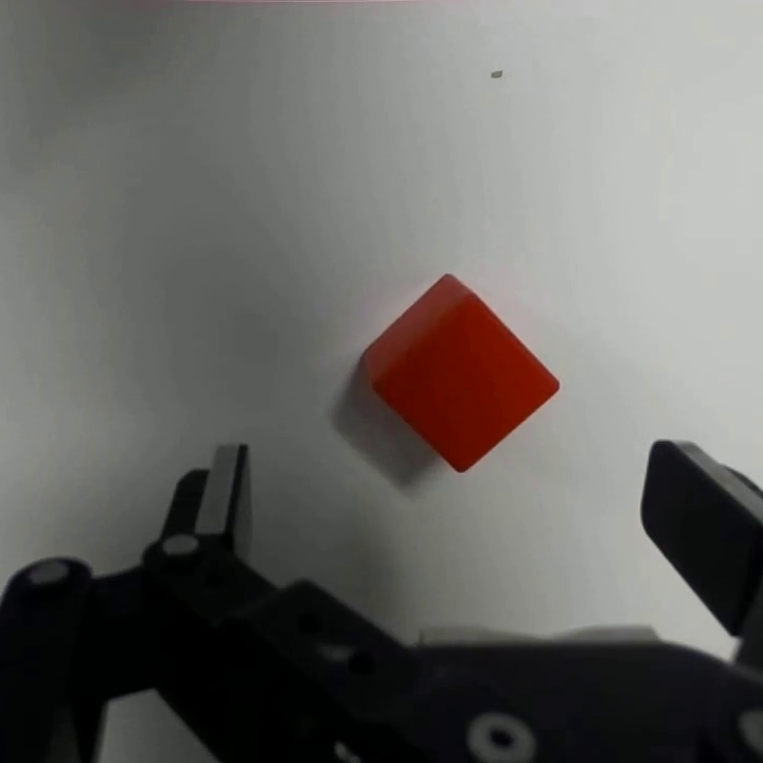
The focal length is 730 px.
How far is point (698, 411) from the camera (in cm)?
31.3
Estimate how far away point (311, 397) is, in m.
0.313
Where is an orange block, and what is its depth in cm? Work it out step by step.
Pixel: (460, 377)
Edges: (407, 422), (506, 327)
Apparent size = √((506 - 407)² + (422 - 327)²) = 137 px
True size ≈ 4.9 cm
Depth = focal length × true size / apparent size = 730 × 4.9 / 137 = 26.1 cm
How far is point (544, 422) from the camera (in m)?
0.315
